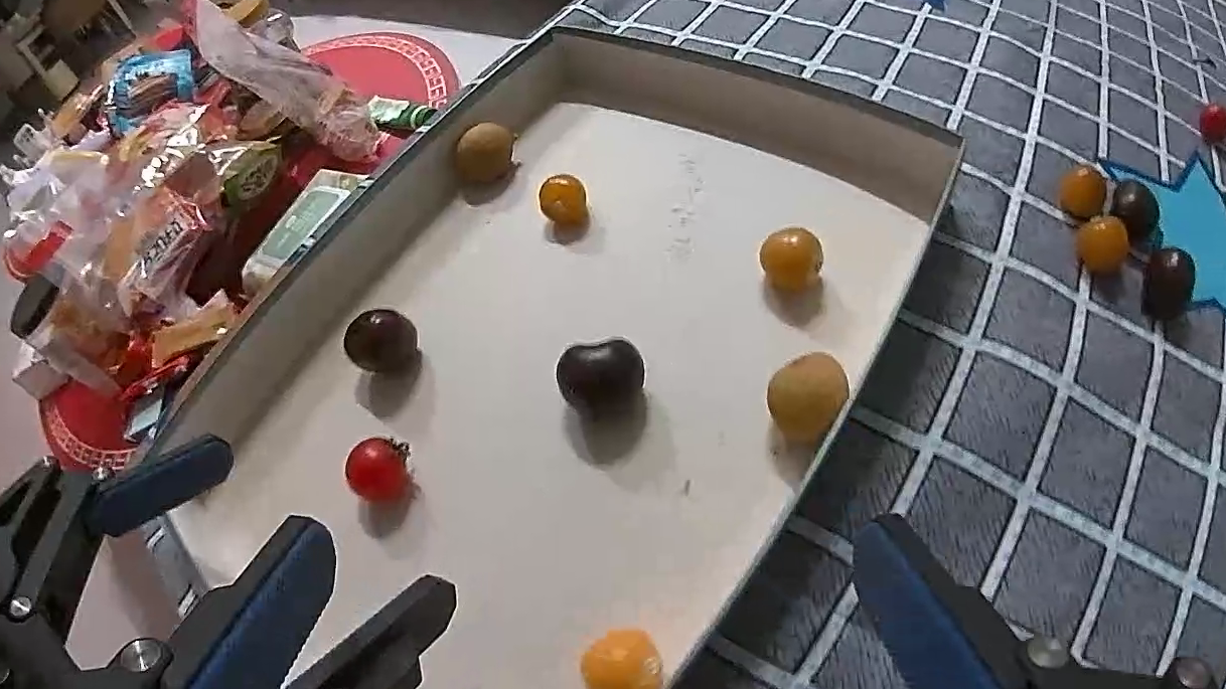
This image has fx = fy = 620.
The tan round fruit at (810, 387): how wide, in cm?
2.6 cm
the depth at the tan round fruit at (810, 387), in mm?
170 mm
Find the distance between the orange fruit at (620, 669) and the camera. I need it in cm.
14.7 cm
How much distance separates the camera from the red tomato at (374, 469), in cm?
19.3 cm
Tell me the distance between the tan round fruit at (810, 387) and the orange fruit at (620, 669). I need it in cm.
9.4 cm
